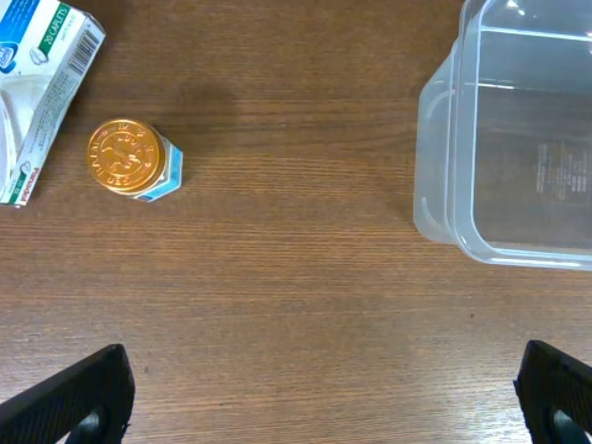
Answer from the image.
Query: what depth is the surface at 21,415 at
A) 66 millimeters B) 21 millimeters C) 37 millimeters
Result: A)
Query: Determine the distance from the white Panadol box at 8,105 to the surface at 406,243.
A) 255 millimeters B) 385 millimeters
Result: A)
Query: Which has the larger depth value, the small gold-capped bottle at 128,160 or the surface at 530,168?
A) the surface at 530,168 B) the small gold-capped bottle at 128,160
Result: A)
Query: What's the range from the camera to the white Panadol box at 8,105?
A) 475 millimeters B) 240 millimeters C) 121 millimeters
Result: B)
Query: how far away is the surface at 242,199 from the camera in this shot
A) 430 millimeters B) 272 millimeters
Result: B)
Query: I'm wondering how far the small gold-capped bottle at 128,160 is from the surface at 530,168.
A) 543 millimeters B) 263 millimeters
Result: B)
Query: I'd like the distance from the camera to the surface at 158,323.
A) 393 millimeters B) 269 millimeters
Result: B)
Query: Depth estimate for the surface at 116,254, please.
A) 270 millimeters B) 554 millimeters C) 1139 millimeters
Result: A)
